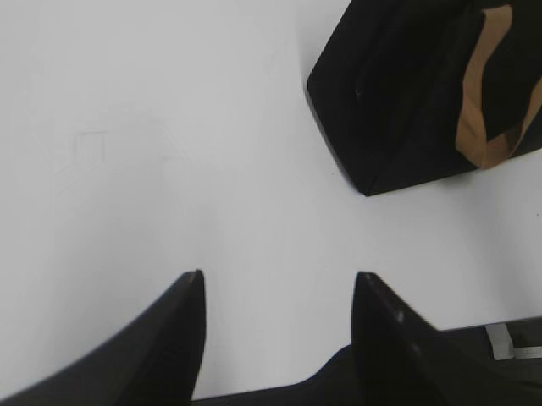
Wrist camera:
- 3D dist pixel (379,163) to pixel (57,16): 14.9 inches.
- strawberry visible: No.
- tan handle in view: Yes.
- camera depth of pixel (185,330): 3.8 inches.
